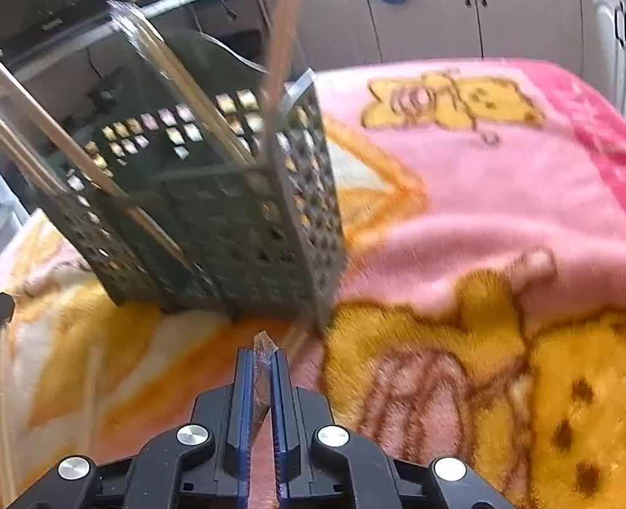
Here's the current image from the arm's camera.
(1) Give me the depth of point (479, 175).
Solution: I'd say 11.1 inches.
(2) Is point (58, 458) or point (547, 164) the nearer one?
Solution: Point (58, 458) is in front.
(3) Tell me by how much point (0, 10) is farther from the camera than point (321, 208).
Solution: Close to 10.8 inches.
